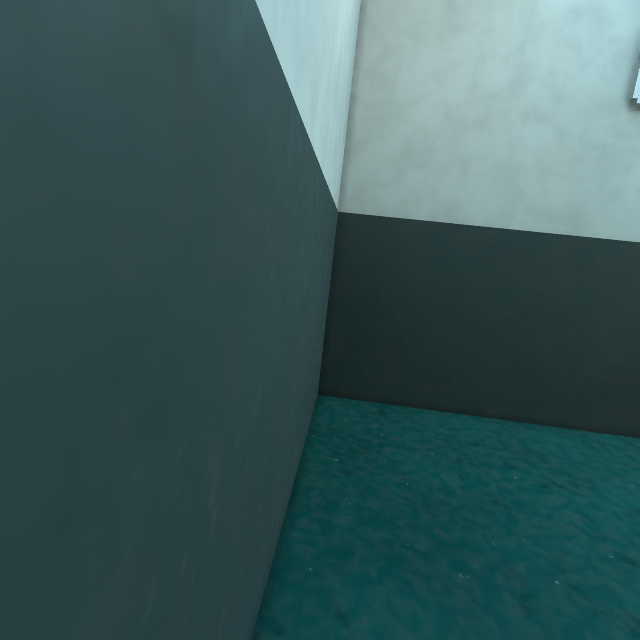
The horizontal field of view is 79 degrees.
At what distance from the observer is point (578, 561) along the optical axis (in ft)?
3.447

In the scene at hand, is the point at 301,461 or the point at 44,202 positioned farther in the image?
the point at 301,461

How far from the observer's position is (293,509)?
1135 mm

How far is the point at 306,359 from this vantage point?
3.899 feet

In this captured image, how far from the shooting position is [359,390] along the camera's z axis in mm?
2041

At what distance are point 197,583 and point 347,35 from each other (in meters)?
1.524

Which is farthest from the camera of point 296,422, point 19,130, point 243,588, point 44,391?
point 296,422

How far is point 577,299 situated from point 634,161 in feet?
2.148

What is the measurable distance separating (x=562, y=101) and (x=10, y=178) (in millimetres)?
2216

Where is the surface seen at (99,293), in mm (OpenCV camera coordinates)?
(-98, -12, 172)

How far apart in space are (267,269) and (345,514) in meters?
0.912

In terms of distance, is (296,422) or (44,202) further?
(296,422)

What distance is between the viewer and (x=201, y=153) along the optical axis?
260 mm

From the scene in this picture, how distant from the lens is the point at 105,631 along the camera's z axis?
8.32 inches

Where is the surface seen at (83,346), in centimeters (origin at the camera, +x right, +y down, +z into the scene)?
(-10.1, 1.1, 16.5)

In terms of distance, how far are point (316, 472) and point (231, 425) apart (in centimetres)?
101.2

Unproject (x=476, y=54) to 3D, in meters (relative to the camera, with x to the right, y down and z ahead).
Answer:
(0.703, -1.193, 1.742)

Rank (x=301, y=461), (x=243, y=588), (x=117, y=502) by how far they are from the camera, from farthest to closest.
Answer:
1. (x=301, y=461)
2. (x=243, y=588)
3. (x=117, y=502)

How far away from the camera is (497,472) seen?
1470 mm

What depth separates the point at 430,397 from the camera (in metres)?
2.013

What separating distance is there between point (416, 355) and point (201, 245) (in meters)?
1.817

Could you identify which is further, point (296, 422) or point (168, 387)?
point (296, 422)

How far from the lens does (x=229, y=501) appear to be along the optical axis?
0.449 m
